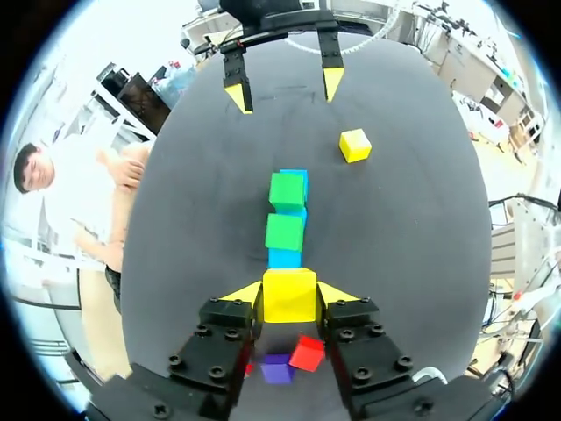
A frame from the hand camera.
the purple cube @ x=277, y=368 camera depth (centimetres):
15.1
viewer distance to the yellow cube @ x=290, y=296 (centimetres):
9.6
farther-by the surface at x=318, y=196 vs the surface at x=235, y=96 (centimetres):
6.1
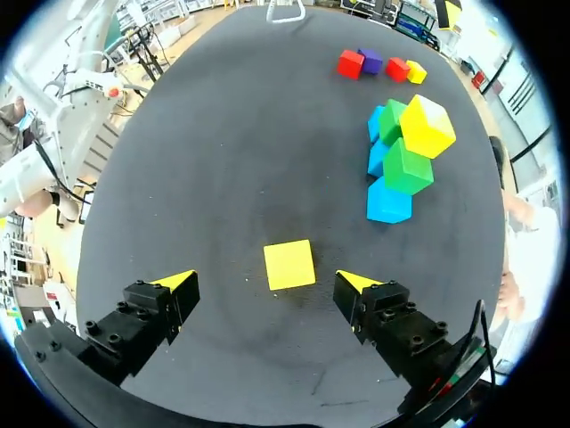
the cube @ x=290, y=265 camera depth (centimetres):
11.5
viewer distance to the surface at x=203, y=240 (centimetres):
15.3
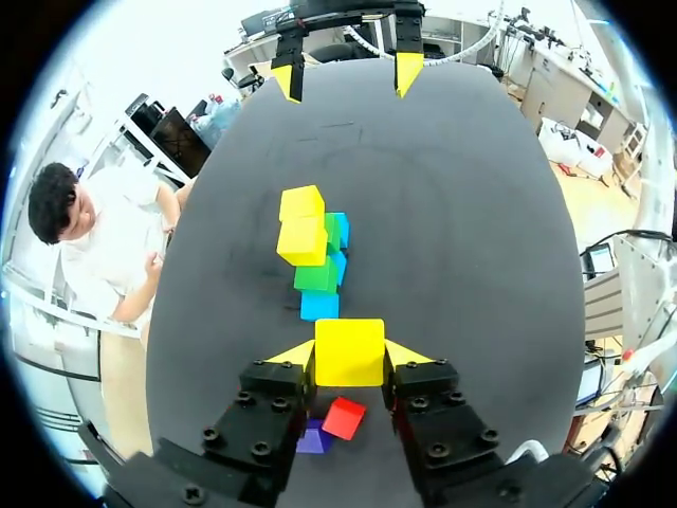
the surface at x=457, y=359 camera depth (centimetres):
18.8
viewer distance to the yellow cube @ x=349, y=352 (centimetres):
9.2
